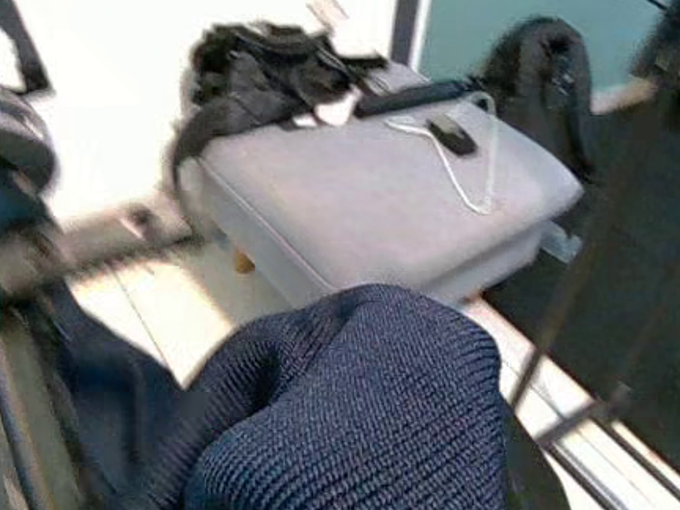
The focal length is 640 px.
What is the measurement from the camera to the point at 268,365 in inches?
3.38

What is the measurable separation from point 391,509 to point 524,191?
1.010m

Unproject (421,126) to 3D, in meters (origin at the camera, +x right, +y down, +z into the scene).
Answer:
(0.144, -0.227, 1.125)

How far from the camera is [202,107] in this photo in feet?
3.437

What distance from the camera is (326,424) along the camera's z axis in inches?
2.62

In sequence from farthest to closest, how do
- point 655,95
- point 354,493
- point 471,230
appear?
point 471,230
point 655,95
point 354,493

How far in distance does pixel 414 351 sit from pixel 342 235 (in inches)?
33.05

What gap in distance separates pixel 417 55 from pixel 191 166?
0.581 m

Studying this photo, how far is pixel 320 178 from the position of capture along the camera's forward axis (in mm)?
989

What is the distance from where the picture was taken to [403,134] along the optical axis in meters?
1.098

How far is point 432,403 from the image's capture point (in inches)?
2.71

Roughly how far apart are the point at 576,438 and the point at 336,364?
1105 millimetres

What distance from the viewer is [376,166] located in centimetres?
102.6

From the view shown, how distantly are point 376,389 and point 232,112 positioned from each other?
3.343 feet

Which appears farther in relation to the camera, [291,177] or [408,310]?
[291,177]

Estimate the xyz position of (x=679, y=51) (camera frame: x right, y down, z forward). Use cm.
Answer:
(26.0, -15.6, 48.0)

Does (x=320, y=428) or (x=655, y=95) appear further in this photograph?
(x=655, y=95)

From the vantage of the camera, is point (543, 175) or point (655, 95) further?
point (543, 175)

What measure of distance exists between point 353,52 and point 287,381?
125.8cm

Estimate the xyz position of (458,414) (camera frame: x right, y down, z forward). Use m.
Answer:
(0.013, 0.017, 0.069)

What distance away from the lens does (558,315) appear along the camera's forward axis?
65.6cm

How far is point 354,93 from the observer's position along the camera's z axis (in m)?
1.144

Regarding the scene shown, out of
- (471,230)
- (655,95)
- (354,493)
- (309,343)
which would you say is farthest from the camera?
(471,230)
